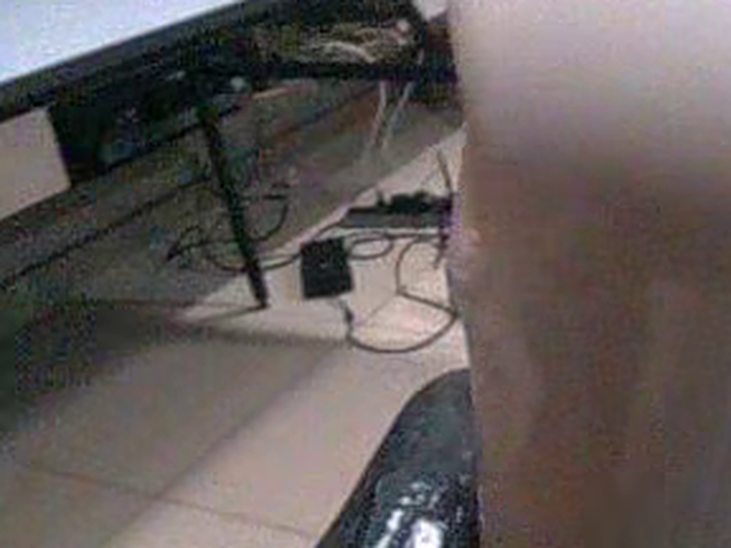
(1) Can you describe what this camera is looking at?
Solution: The view is a blurry, tilted look under a desk or table, where dark cables and a small boxy device lie on a tiled floor. A thin dark leg reaches down to the floor, and more wires are bunched up beneath the tabletop. A large, out-of-focus brownish surface blocks the right side, with a shiny dark object at the bottom beside it.
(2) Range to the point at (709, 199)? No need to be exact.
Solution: 6cm.
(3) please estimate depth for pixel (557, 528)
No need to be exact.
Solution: 6cm.
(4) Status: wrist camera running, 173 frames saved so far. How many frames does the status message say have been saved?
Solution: The status message says 173 frames have been saved.
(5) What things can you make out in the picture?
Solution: Cables, a black box, a table leg, floor tiles, a shiny dark object
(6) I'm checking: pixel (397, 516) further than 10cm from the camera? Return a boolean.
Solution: False
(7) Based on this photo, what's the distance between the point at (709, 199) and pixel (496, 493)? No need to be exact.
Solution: 2cm.
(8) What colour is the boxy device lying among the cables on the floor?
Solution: Black
